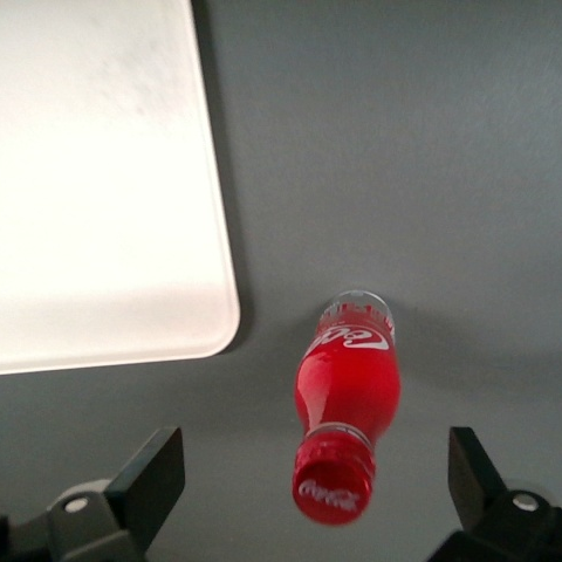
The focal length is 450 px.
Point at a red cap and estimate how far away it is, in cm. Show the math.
Location: (335, 463)
Endpoints: (326, 523), (340, 431)
Size in pixels = sqrt((340 - 326)^2 + (523 - 431)^2) = 93 px
True size: about 2.8 cm
Distance = focal length * true size / size in pixels = 450 * 2.8 / 93 = 13.5 cm
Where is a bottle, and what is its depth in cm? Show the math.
Location: (348, 386)
Endpoints: (296, 406), (396, 408)
Size in pixels = sqrt((396 - 296)^2 + (408 - 406)^2) = 100 px
True size: about 4.3 cm
Distance = focal length * true size / size in pixels = 450 * 4.3 / 100 = 19.4 cm
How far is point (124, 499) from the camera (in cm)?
10.5
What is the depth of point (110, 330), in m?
0.33
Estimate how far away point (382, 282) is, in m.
0.31
